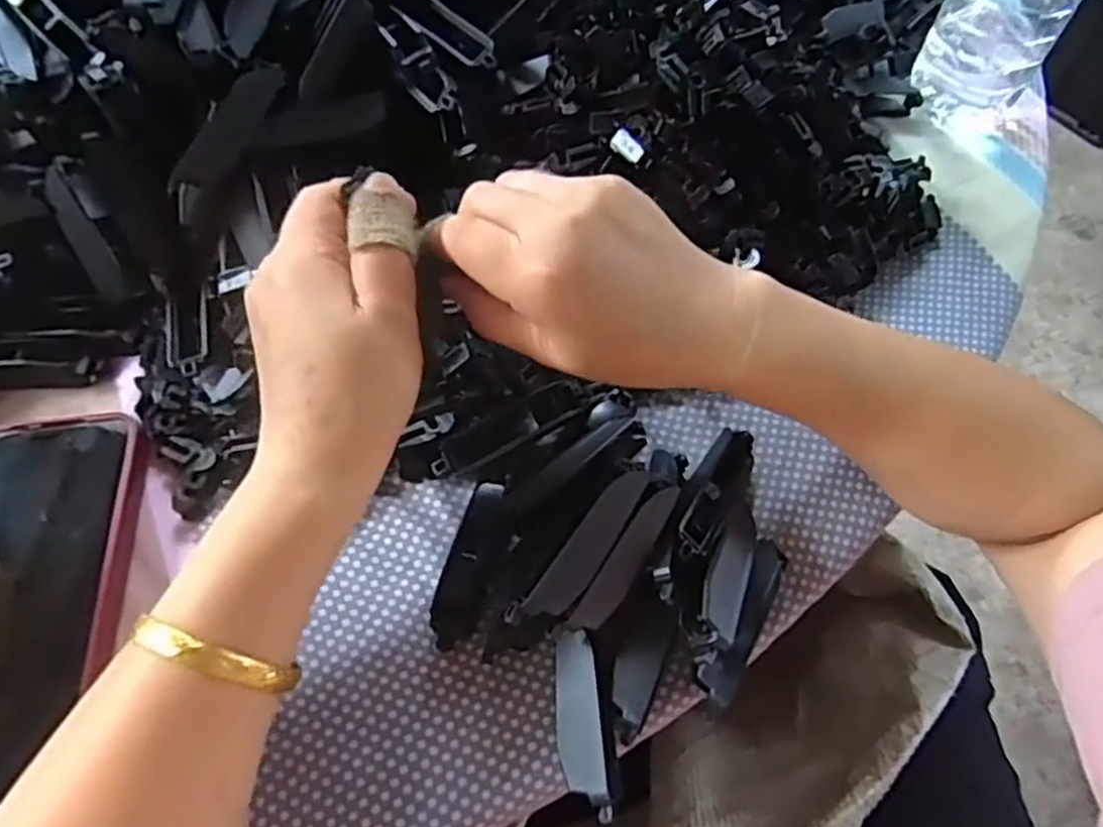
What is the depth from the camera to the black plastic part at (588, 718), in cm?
27.8
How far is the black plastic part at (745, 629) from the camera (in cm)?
30.3
